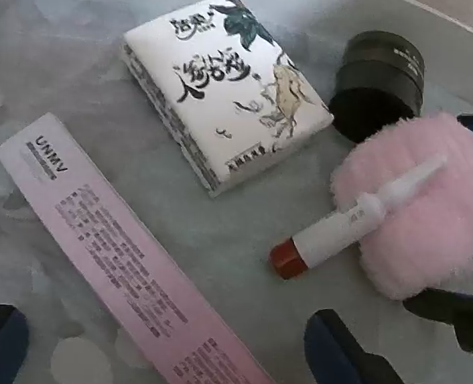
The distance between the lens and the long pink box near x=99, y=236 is 12 cm.
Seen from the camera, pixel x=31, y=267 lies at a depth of 12 cm.
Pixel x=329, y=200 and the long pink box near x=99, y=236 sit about 9 cm from each other.
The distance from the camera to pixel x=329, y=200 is 16 cm.
